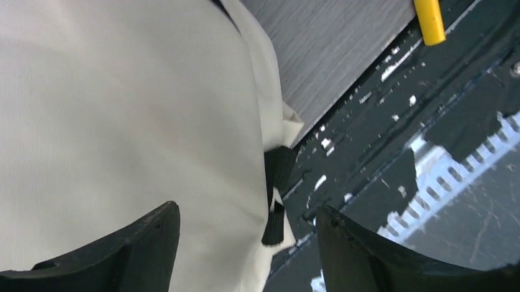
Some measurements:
To bring the tool in line with the black strap at (280, 157), nudge it right.
The along-axis distance from the fingertips to the black strap at (280, 157) works out to 4.0 cm.
With the gripper as reference, the cloth at (118, 110) sits to the left.
The cloth at (118, 110) is at a depth of 15.5 cm.
